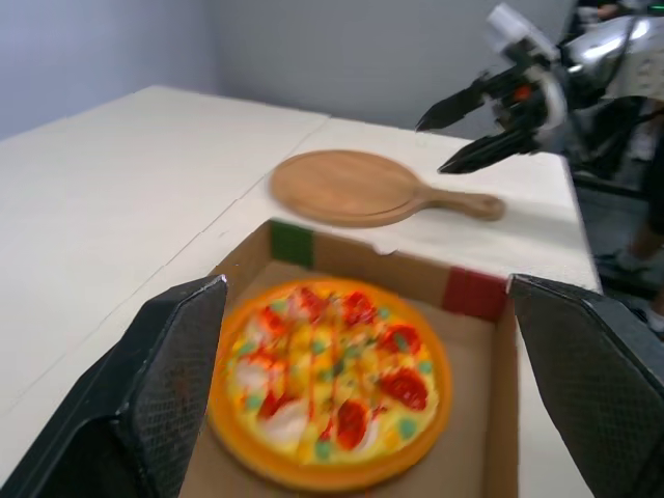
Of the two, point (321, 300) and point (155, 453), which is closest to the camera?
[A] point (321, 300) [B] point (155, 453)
B
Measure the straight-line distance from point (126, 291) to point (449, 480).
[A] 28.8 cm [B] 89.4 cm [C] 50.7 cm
A
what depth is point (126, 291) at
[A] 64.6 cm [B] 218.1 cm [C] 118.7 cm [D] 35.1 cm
D
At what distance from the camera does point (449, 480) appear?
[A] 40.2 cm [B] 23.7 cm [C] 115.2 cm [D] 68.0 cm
B
